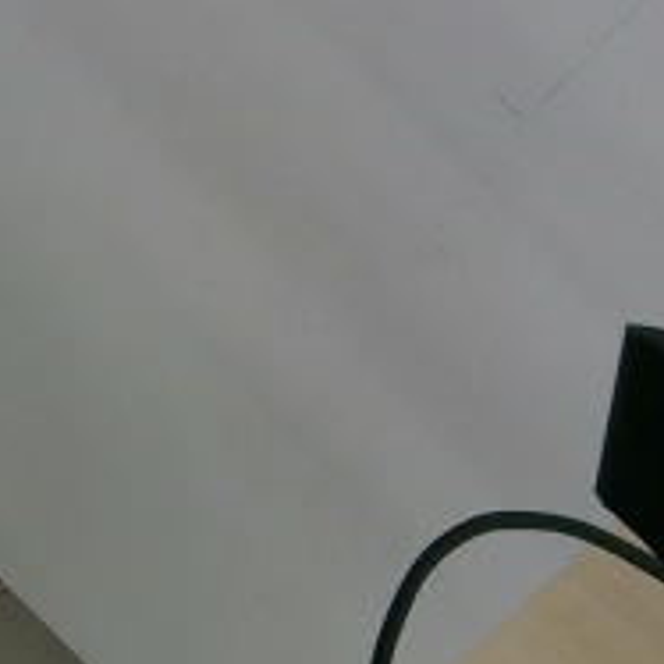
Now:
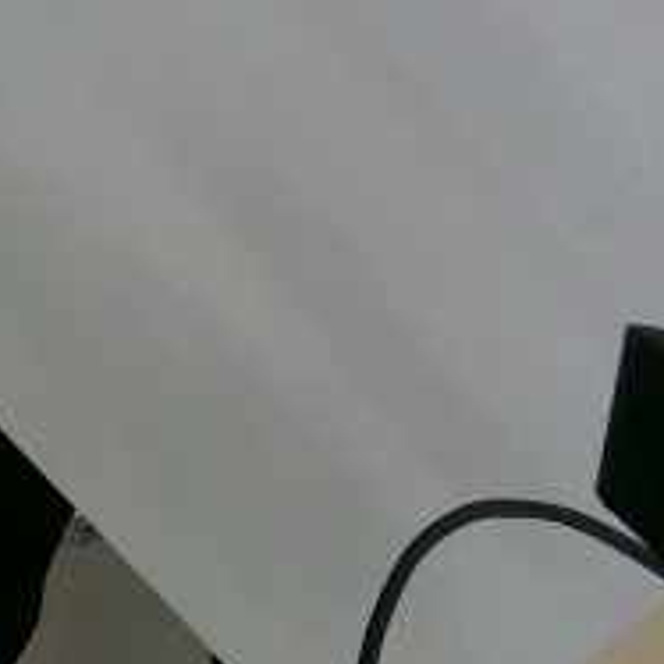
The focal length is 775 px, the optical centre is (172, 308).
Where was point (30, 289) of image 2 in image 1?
out of view
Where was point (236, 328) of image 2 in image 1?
[105, 365]
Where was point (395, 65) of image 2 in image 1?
[243, 110]
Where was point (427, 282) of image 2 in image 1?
[283, 314]
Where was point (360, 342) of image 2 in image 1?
[222, 374]
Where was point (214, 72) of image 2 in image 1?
[74, 124]
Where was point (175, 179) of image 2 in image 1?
[42, 226]
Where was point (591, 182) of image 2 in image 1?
[431, 214]
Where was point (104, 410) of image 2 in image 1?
out of view
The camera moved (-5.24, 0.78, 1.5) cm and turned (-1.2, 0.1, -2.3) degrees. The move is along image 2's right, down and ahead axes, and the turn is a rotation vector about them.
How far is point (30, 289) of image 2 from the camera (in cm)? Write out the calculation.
Match in image 1: out of view, so can't triangulate
Depth by eye: about 30.4 cm
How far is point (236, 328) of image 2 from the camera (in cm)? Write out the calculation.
Match in image 1: (105, 365)
Lens distortion: small
Corrected for the turn = (105, 365) rotated by (1.2, -0.1, 2.3) degrees = (102, 346)
Shift in x = 102 - 236 = -134 px
Pixels from centre = 102 - 172 = -70 px
Depth = (focal length * move right - pixels from centre * move ahead) / shift = (775 * (-5.24) - (-70) * 1.5) / (-134) = (-4061 - (-105)) / (-134) = -3956 / (-134) = 29.5 cm
